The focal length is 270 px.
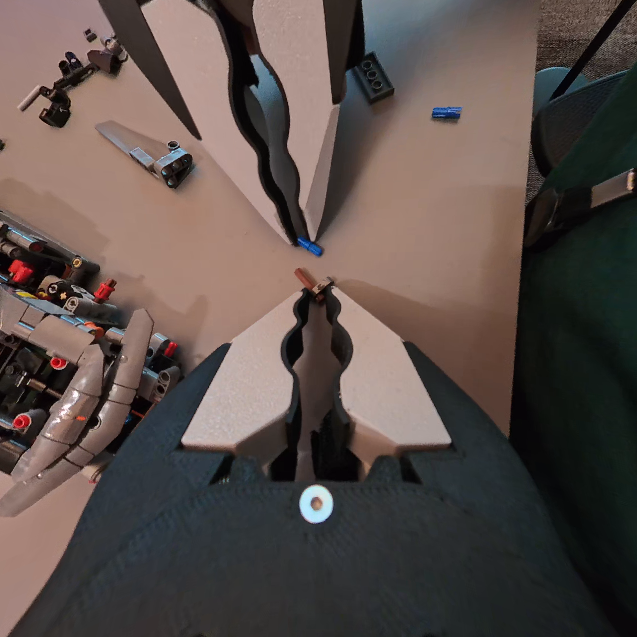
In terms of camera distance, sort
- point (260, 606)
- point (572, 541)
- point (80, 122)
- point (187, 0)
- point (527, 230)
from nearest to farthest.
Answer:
point (260, 606) < point (187, 0) < point (572, 541) < point (527, 230) < point (80, 122)

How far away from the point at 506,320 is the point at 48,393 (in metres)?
0.236

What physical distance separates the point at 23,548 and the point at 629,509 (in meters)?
0.294

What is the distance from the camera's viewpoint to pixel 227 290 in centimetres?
16.3

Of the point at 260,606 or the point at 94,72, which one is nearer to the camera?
the point at 260,606

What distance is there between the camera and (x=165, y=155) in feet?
0.592

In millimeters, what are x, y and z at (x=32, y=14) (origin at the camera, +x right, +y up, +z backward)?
(-240, 255, -224)

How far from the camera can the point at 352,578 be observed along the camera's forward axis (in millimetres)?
41

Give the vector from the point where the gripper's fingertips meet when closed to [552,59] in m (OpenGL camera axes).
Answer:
(0.821, 0.892, -0.786)

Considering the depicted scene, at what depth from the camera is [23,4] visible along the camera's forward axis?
228 mm

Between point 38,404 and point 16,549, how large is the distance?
0.097 m

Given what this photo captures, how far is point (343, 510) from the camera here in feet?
0.158

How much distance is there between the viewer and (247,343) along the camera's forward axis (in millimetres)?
94

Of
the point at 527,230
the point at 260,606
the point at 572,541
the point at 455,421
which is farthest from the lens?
the point at 527,230

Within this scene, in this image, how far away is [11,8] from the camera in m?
0.229

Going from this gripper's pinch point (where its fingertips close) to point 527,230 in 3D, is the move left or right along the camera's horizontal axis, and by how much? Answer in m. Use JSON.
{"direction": "right", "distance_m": 0.113}

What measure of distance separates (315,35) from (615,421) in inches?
6.84

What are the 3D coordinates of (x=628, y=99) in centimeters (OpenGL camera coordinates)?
(13.0, 9.2, -11.3)

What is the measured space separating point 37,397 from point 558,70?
4.827ft

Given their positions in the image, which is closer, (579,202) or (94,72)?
(579,202)

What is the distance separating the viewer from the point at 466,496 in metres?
0.054

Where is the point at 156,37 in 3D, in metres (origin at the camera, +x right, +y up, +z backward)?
(-0.059, 0.103, -0.098)

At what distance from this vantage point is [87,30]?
208 millimetres

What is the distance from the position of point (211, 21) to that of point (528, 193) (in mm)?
348

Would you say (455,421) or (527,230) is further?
(527,230)

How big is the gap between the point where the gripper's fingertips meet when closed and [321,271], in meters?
0.013

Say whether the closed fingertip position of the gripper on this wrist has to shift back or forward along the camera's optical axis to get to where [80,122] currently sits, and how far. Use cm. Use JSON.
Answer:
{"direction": "forward", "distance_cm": 4.7}
